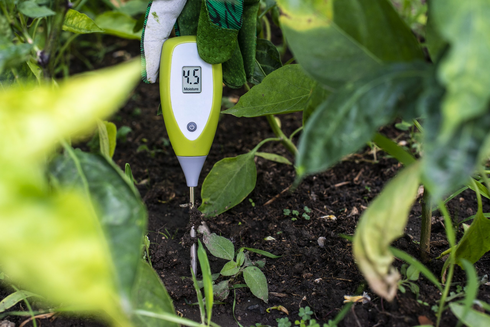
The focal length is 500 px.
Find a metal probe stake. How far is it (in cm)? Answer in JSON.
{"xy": [193, 235], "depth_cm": 46.9}
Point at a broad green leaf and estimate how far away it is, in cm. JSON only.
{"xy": [109, 207], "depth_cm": 30.3}
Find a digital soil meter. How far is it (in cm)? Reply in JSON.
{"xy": [189, 108], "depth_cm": 45.5}
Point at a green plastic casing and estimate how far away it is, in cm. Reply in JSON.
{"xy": [166, 105], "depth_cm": 45.4}
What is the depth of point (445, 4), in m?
0.281
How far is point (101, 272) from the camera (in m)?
0.270
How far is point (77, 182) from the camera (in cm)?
31.3
